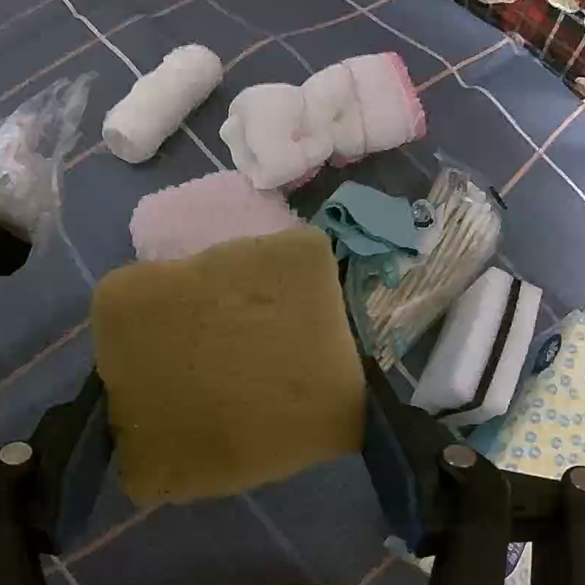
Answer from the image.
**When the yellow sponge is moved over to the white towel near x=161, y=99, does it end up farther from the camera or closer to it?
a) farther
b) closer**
a) farther

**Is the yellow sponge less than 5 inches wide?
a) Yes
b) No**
a) Yes

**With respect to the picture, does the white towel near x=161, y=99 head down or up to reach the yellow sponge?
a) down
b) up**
a) down

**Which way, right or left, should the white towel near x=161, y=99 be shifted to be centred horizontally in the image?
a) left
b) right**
b) right

